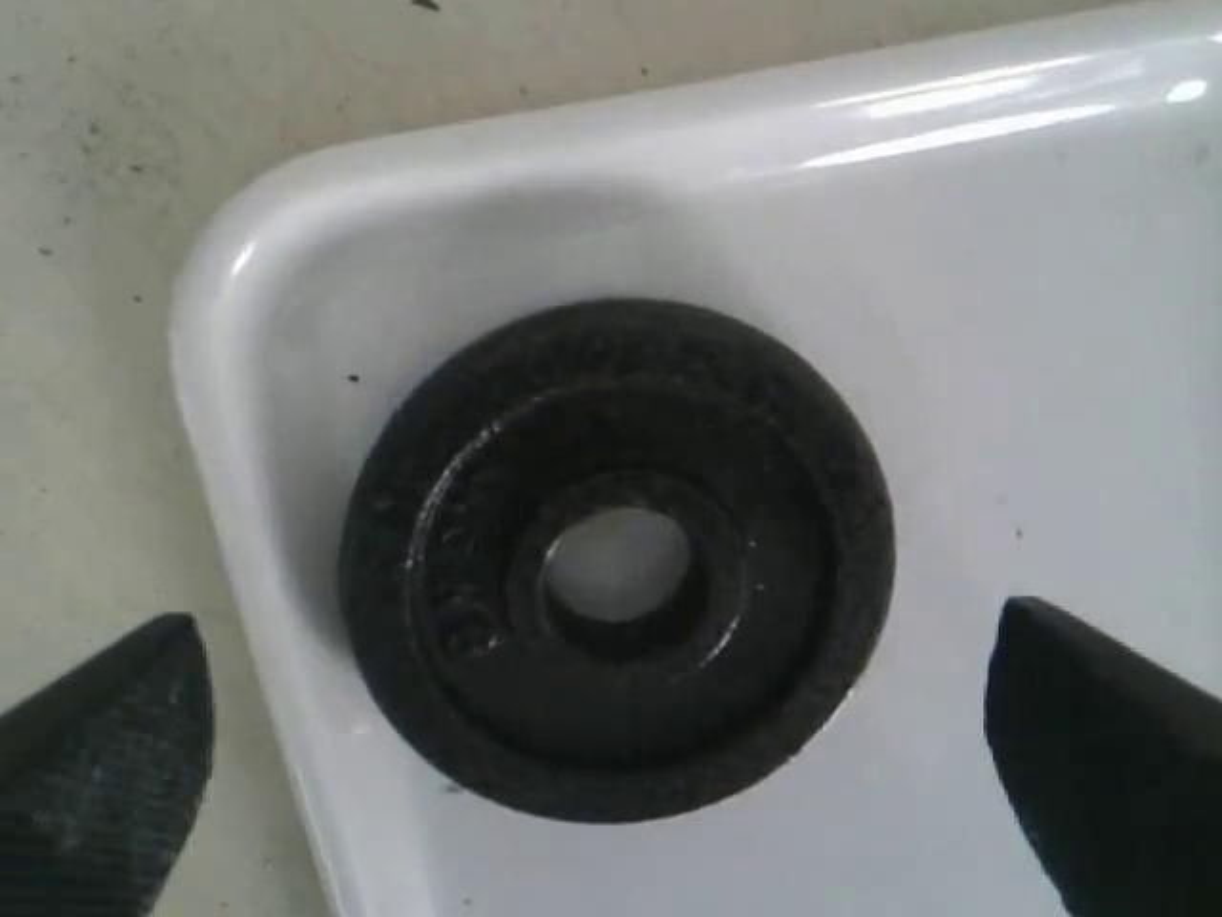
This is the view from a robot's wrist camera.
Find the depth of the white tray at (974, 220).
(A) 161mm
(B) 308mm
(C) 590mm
(A) 161mm
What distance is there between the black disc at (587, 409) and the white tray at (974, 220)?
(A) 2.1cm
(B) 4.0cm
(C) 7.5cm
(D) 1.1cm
(C) 7.5cm
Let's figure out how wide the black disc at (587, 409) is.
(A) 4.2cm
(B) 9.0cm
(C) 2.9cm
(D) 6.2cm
(B) 9.0cm
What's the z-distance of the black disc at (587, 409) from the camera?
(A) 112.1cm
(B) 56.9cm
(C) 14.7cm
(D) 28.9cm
(C) 14.7cm
